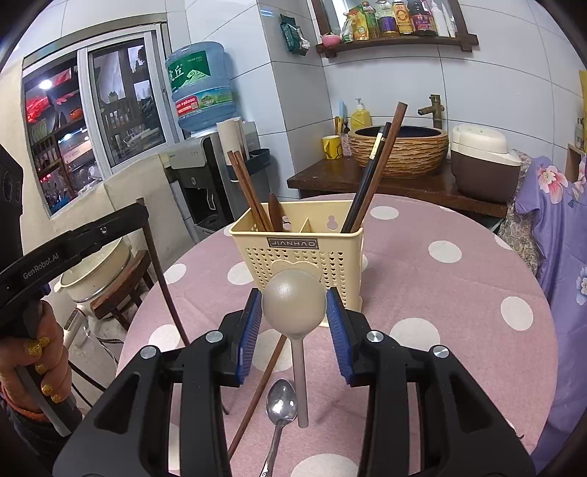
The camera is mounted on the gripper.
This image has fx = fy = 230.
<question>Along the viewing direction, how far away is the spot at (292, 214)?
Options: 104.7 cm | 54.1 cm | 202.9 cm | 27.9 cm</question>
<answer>27.9 cm</answer>
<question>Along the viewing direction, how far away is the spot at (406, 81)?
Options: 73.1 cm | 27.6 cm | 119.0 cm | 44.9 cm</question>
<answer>73.1 cm</answer>
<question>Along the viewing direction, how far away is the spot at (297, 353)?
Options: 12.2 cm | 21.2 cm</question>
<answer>12.2 cm</answer>
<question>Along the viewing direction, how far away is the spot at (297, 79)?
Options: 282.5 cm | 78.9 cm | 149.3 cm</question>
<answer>78.9 cm</answer>
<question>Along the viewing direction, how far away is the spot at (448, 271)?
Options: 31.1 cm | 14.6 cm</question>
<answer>31.1 cm</answer>
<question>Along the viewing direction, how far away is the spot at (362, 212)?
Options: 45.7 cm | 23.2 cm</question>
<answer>23.2 cm</answer>
